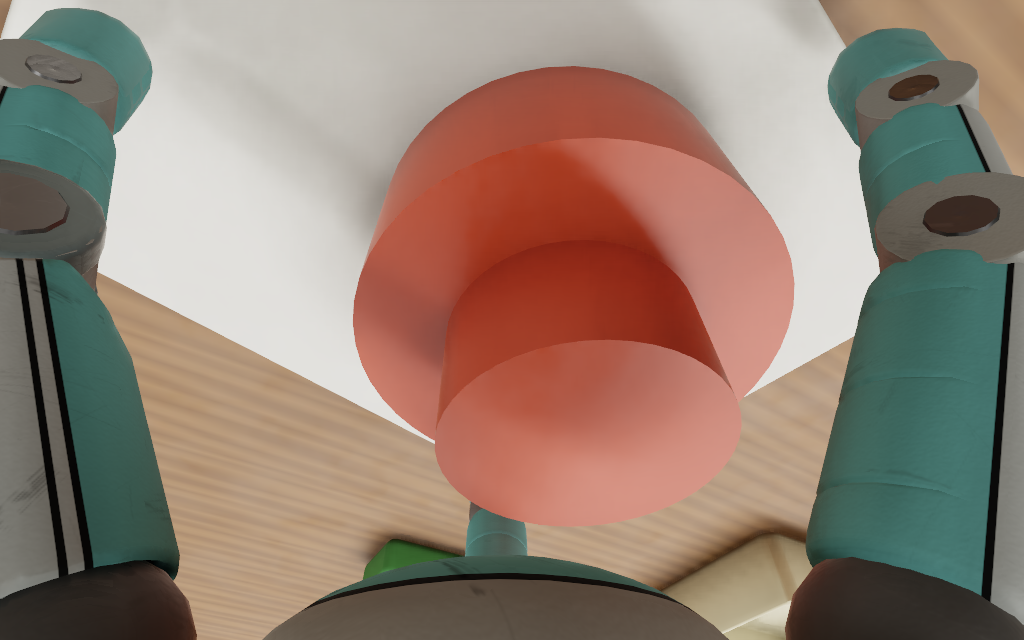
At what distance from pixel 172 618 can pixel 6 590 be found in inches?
0.58

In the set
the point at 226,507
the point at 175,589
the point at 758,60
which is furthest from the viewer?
the point at 226,507

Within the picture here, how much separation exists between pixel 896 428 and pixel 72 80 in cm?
14.5

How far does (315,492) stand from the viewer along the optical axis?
0.313 m

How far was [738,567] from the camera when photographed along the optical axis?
35.6 centimetres

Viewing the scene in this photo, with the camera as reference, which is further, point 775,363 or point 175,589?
point 775,363

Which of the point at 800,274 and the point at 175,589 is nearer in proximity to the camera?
the point at 175,589

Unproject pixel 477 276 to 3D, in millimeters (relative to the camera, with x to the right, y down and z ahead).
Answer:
(-9, -11, 136)

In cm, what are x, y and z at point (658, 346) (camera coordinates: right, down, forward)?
(2.8, 0.5, 10.4)

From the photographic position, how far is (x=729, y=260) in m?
0.134

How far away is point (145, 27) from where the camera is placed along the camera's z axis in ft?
0.467

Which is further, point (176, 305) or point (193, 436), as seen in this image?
point (193, 436)

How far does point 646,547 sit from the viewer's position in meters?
0.365

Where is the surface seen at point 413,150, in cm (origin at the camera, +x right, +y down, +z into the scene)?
(-2.8, -4.8, 15.4)

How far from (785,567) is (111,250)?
1.255 ft

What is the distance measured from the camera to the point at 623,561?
378 mm

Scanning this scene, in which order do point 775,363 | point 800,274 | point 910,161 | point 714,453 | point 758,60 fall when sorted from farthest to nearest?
1. point 775,363
2. point 800,274
3. point 758,60
4. point 714,453
5. point 910,161

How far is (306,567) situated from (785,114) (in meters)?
0.387

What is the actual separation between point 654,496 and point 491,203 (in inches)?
3.33

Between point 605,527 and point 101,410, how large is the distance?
325 millimetres

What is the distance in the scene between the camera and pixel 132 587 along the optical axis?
56mm

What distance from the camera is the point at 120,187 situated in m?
0.172

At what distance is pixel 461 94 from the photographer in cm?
15.5
